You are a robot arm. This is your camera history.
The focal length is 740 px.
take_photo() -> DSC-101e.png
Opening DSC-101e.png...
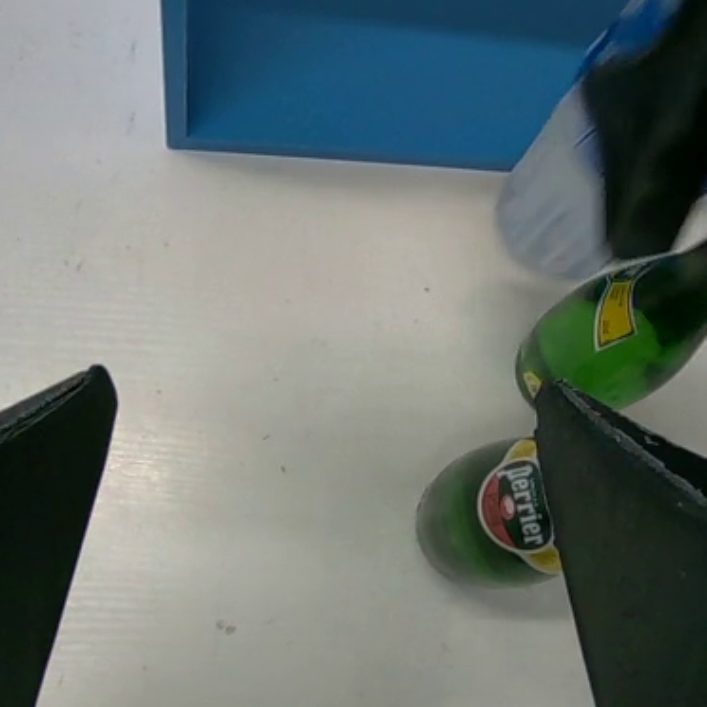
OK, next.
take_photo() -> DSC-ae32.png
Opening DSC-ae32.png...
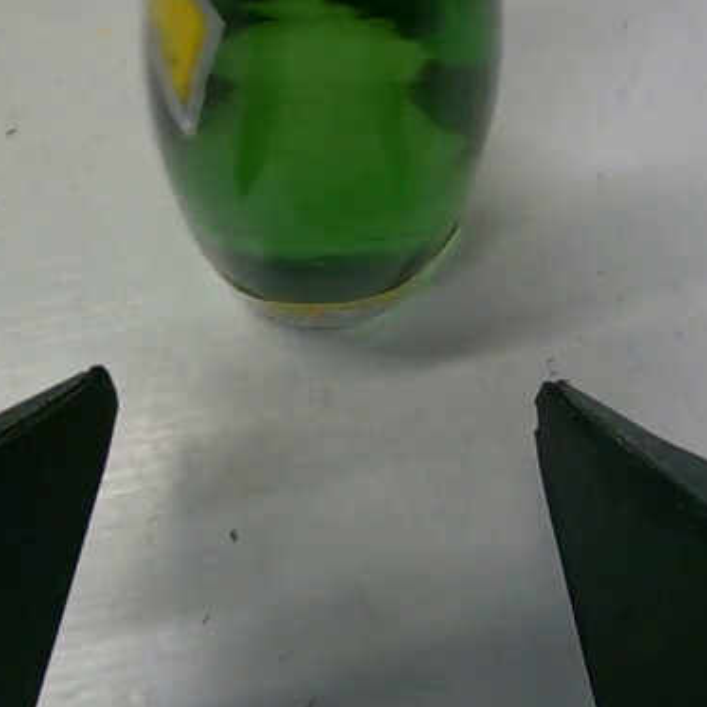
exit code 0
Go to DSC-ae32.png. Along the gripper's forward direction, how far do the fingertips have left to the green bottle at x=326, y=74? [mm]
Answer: 8 mm
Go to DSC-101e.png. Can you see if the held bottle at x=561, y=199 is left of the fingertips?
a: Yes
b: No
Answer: b
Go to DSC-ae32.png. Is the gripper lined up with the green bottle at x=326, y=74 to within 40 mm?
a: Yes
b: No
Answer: b
